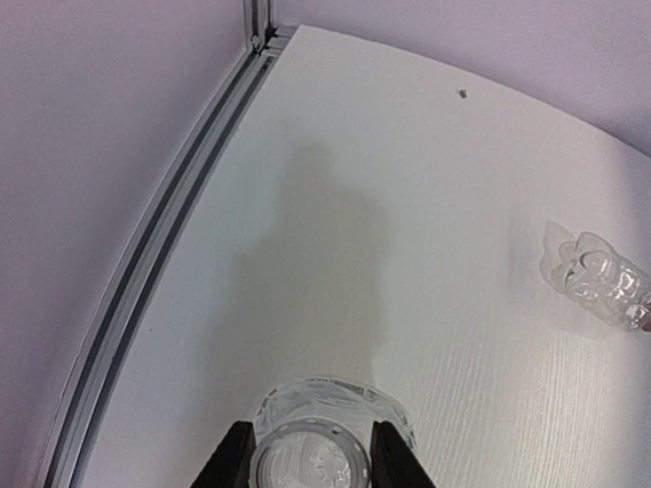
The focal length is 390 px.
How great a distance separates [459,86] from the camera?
42.8cm

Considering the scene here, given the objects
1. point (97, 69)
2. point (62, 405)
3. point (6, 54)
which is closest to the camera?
point (6, 54)

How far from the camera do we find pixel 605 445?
0.264 meters

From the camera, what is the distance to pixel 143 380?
262 millimetres

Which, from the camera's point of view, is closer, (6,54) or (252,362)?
(6,54)

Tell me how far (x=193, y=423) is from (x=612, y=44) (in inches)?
22.82

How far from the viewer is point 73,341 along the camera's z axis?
0.921ft

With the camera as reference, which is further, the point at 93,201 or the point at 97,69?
the point at 93,201

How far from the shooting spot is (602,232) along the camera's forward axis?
361 mm

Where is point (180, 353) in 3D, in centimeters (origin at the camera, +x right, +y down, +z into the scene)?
(-11.0, 8.4, 27.4)

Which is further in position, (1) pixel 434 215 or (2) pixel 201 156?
(2) pixel 201 156

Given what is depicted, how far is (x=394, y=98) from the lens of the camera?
405 millimetres

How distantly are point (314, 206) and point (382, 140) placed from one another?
10.6 cm

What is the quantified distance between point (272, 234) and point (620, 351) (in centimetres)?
36.0

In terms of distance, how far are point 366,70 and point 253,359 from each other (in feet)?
1.108

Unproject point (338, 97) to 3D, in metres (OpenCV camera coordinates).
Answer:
(0.014, -0.157, 0.398)

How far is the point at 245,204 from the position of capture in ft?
1.095

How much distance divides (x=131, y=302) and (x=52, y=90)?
181 mm

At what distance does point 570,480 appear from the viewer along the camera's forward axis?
0.250 metres

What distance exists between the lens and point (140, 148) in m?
0.323

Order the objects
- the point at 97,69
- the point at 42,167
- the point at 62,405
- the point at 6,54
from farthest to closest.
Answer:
the point at 62,405 → the point at 97,69 → the point at 42,167 → the point at 6,54

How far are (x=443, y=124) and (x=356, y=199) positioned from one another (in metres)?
0.145

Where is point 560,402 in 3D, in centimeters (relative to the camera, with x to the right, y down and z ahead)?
(20.6, 13.9, 28.0)
